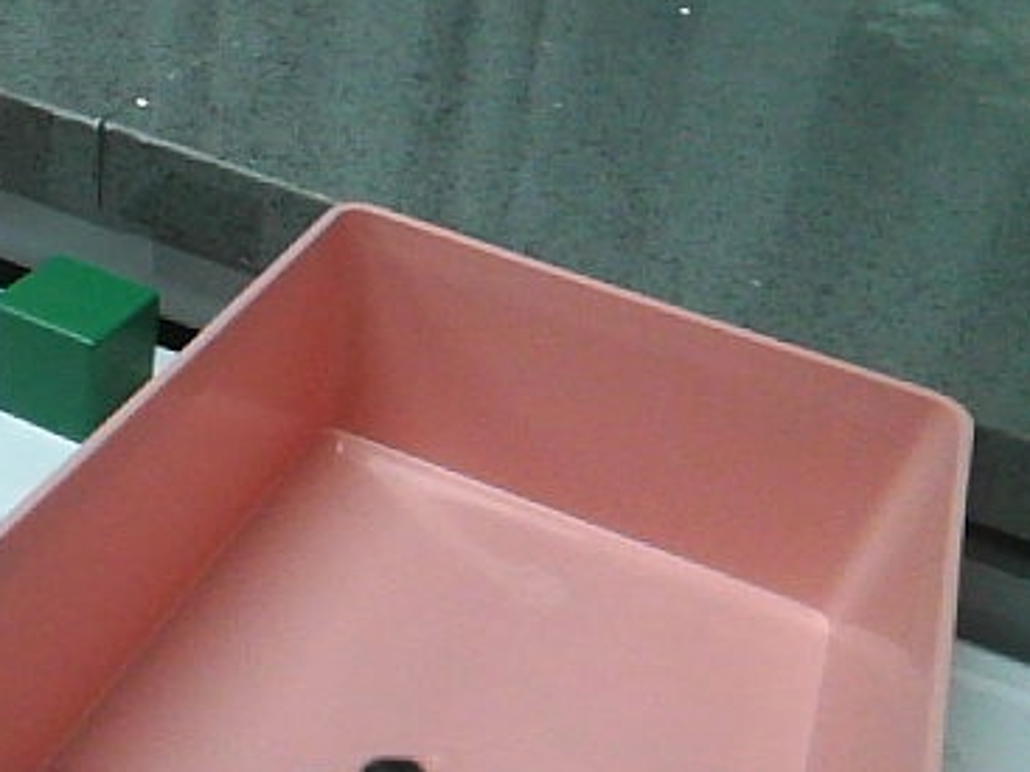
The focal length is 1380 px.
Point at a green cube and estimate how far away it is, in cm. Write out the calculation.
Pixel: (74, 332)
Endpoints: (37, 422), (97, 268)
Size in the image = √((97 − 37)² + (422 − 268)²) = 165 px
Real size ≈ 6.7 cm
Depth = focal length × real size ÷ size in the image = 1380 × 6.7 ÷ 165 = 56.0 cm
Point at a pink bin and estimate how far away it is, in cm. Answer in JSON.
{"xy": [498, 517], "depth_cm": 55.0}
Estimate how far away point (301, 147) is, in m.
0.579
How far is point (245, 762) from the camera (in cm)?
43.0
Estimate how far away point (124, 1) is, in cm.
67.5
